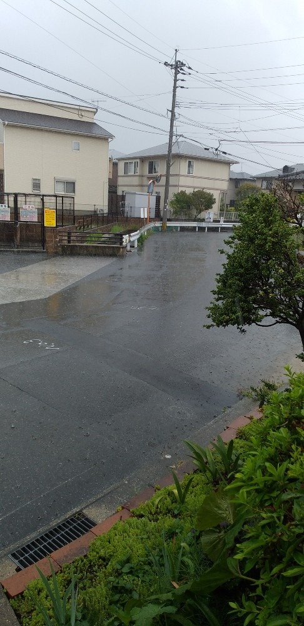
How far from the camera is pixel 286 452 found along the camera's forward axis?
6.63 ft

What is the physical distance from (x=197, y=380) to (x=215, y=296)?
590 cm

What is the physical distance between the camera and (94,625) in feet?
7.86

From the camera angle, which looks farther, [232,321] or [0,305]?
[0,305]

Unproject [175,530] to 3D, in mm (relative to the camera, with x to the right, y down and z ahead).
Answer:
(153, 1419, 2988)

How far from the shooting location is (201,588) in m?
2.00

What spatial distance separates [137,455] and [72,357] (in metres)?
2.93

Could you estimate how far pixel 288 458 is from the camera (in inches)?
78.1

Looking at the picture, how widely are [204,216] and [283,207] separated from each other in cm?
4143

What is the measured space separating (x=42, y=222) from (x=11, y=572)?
59.3 ft

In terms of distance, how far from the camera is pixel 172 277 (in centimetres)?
1537

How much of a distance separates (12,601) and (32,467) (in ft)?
5.26

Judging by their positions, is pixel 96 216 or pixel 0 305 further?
pixel 96 216

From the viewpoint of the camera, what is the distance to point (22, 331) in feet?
27.5

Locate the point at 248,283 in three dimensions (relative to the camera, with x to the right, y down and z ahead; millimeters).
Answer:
(1081, -325, 5121)

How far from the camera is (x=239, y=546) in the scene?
180 cm

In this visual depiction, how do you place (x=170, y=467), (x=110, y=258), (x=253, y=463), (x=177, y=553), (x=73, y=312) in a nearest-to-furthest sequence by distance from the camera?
(x=253, y=463), (x=177, y=553), (x=170, y=467), (x=73, y=312), (x=110, y=258)

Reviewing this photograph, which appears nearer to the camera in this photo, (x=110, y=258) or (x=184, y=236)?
(x=110, y=258)

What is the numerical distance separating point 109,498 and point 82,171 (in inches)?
1324

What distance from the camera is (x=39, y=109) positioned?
35.1 metres

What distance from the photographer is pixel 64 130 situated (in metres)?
32.4

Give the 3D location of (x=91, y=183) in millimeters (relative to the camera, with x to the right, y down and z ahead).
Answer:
(-4709, -10022, 35344)

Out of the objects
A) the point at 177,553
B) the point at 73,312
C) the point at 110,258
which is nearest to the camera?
the point at 177,553
